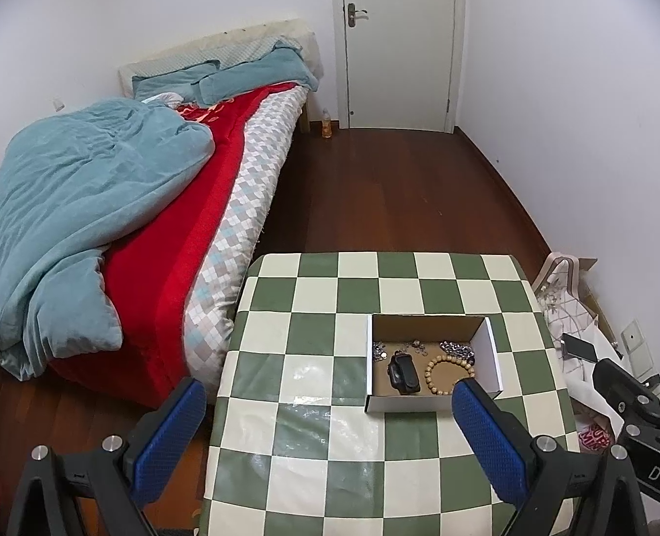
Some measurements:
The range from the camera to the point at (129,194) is 602 millimeters.
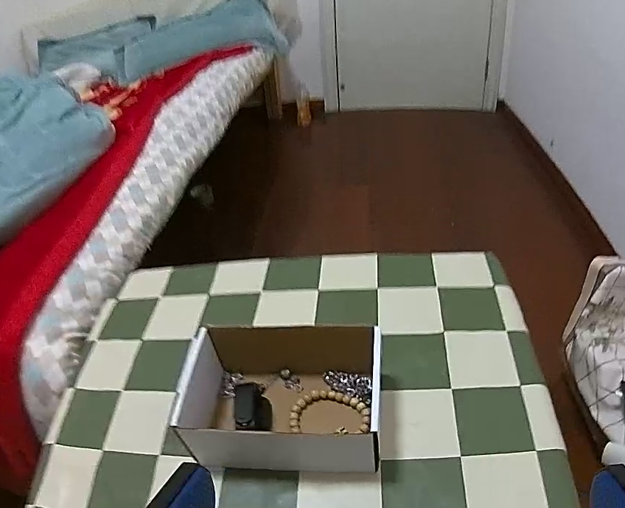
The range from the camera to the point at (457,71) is 2264 millimeters.
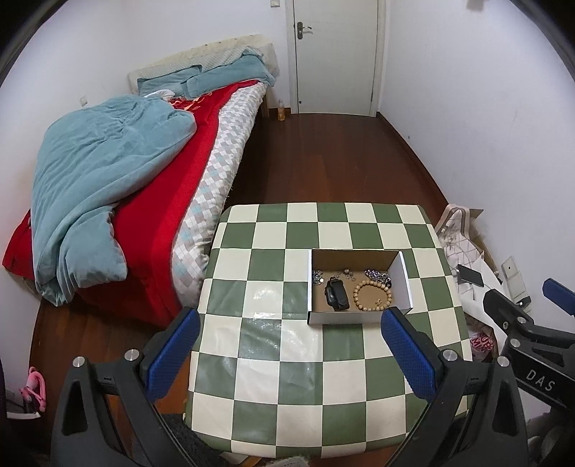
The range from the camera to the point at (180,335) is 87 millimeters.
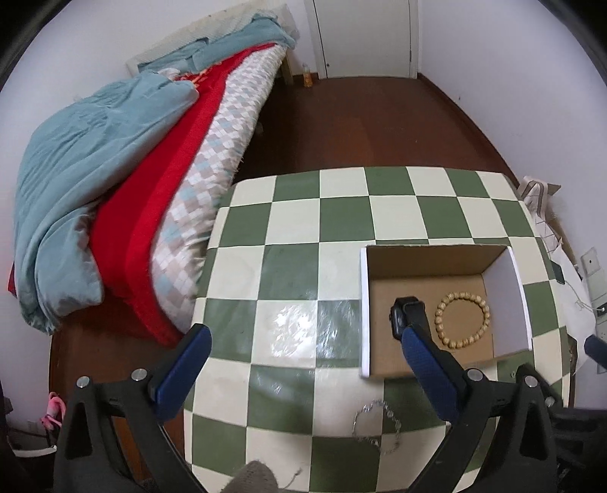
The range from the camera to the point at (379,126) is 1176 millimeters.
